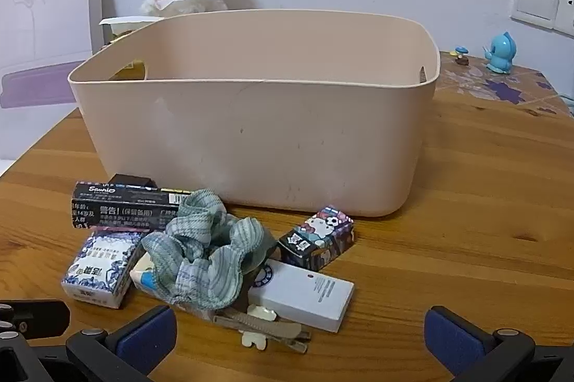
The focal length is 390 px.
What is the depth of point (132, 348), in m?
0.097
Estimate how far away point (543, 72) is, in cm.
59.8
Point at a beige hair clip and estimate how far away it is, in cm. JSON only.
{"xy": [264, 330], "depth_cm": 22.3}
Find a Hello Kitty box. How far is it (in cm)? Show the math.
Position in the image: (316, 239)
Edges: (288, 263), (349, 217)
Size in pixels = √((349 − 288)² + (263 − 217)²) = 76 px
True size ≈ 5.4 cm
Distance from the camera = focal length × true size / size in pixels = 390 × 5.4 / 76 = 27.7 cm
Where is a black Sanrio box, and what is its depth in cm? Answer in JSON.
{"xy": [120, 205], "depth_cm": 25.3}
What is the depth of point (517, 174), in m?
0.350
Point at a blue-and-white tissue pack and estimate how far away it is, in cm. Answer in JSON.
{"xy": [102, 267], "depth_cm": 24.1}
